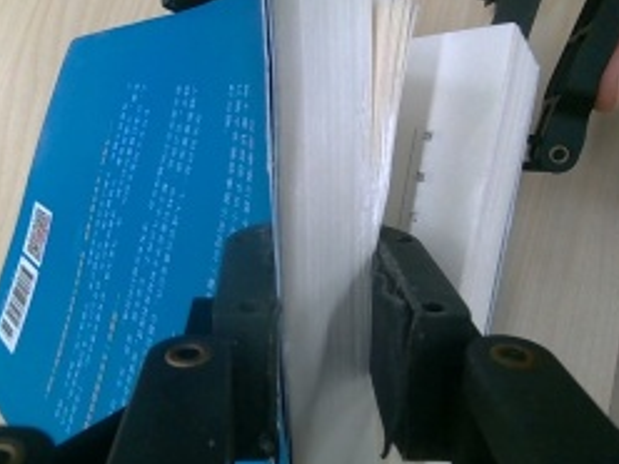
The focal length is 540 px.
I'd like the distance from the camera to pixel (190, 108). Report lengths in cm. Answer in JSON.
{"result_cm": 17.5}
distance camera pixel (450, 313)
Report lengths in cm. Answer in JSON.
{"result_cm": 8.0}
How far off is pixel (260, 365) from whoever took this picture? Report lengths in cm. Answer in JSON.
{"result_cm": 7.8}
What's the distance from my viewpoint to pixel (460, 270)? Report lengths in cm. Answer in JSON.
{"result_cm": 12.3}
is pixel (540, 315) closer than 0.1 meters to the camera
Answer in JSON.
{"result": false}
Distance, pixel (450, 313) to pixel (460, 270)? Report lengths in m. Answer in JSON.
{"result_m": 0.046}
